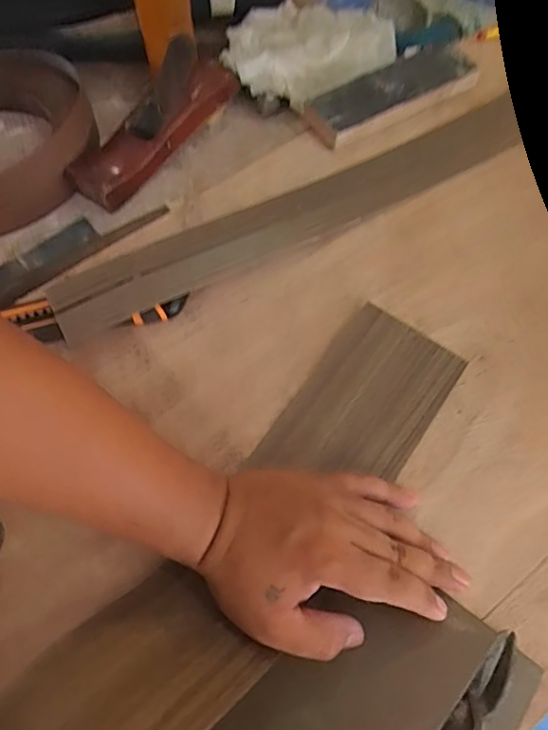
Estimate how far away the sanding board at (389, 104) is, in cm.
53.0
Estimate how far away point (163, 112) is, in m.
0.469
